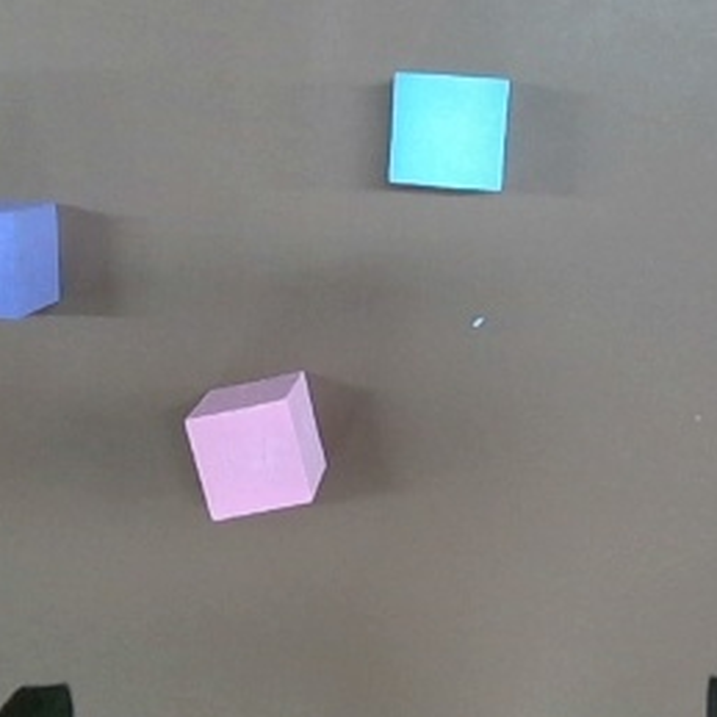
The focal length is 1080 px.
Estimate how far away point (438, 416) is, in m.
0.657
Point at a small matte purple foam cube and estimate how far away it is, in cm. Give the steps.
Pixel: (250, 430)
Endpoints: (242, 385), (271, 510)
Span in the image = √((271 - 242)² + (510 - 385)²) = 128 px
Real span ≈ 7.4 cm
Distance = focal length × real span / span in the image = 1080 × 7.4 / 128 = 62.4 cm
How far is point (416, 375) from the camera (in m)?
0.653
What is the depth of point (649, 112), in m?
0.616
